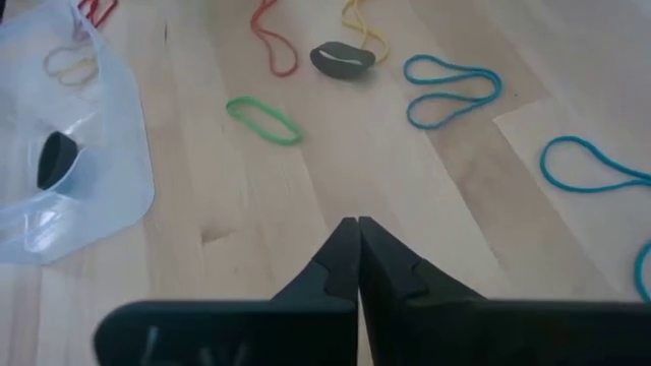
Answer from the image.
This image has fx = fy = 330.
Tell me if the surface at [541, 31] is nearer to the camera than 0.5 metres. yes
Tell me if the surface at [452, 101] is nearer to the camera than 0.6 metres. yes
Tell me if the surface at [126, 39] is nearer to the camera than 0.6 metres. yes
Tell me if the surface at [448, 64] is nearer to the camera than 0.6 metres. yes
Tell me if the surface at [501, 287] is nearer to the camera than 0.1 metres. no
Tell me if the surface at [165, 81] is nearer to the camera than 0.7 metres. yes
